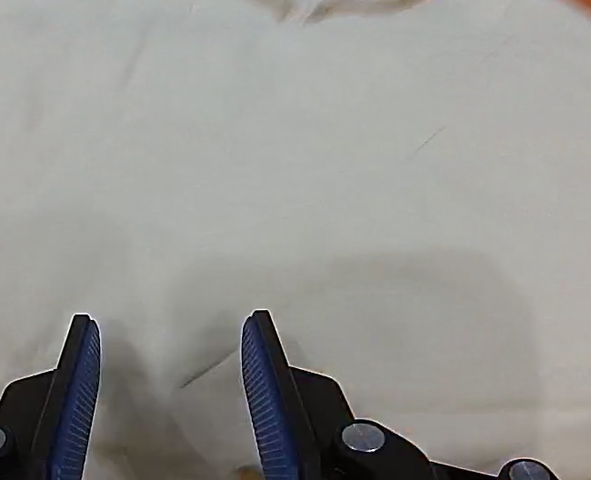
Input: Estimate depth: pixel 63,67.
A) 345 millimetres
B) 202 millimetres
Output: B) 202 millimetres
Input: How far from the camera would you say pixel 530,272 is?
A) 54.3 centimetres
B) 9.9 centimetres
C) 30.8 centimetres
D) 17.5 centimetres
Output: D) 17.5 centimetres
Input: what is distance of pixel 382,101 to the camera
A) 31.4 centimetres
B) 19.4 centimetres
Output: B) 19.4 centimetres
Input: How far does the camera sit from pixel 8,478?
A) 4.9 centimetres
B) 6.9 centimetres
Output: B) 6.9 centimetres
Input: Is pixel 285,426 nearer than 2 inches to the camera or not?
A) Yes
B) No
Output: B) No
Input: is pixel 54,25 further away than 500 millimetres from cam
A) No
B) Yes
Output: A) No
